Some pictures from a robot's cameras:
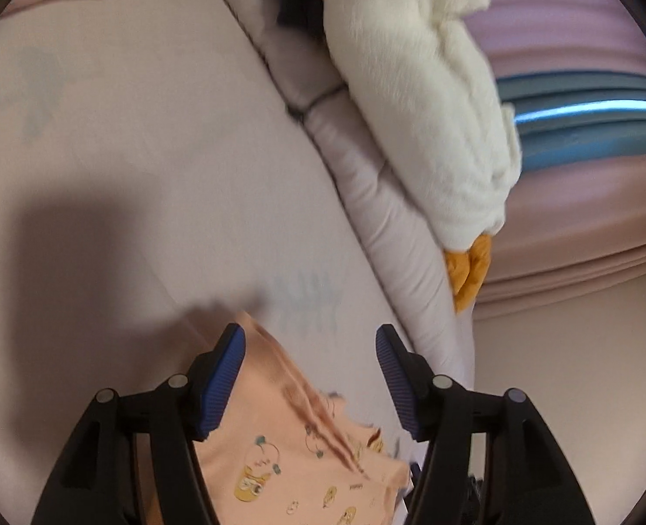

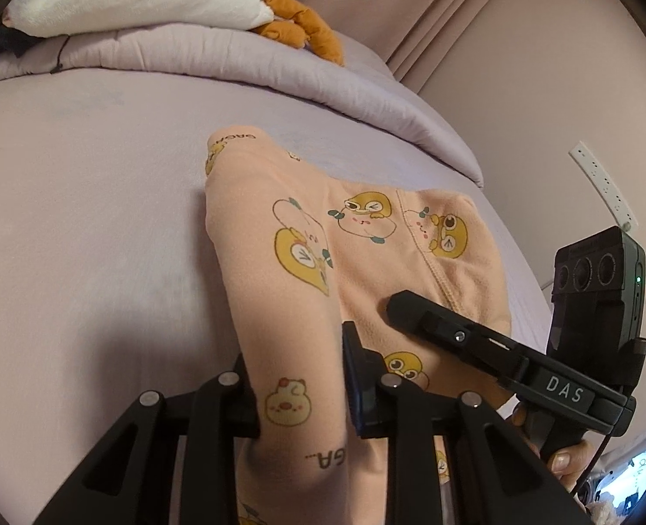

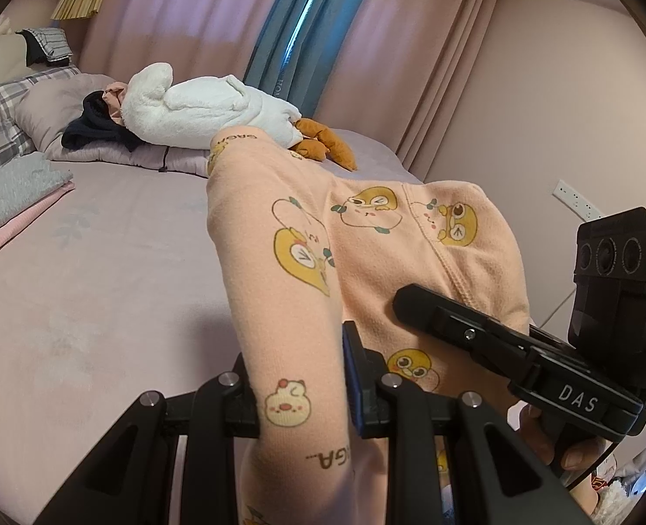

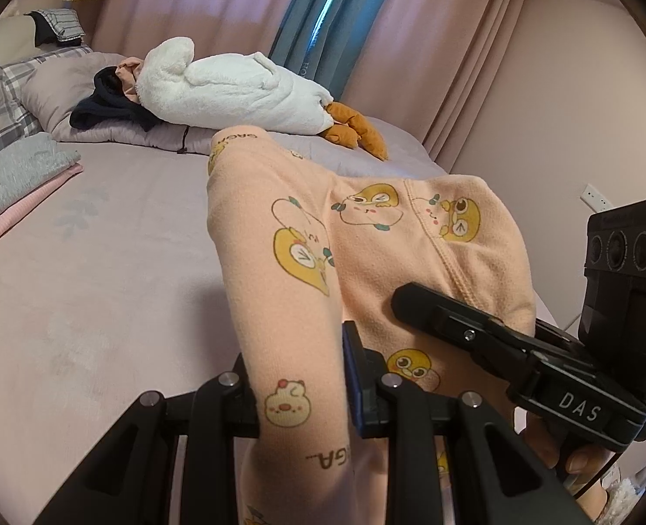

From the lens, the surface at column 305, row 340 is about 7.5cm away.
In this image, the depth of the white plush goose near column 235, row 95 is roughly 44.2cm.
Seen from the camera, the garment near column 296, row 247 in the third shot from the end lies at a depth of 9.8cm.
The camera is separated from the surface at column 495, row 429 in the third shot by 5.2cm.
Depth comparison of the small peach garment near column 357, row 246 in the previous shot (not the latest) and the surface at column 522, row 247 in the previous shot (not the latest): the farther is the surface at column 522, row 247 in the previous shot (not the latest).
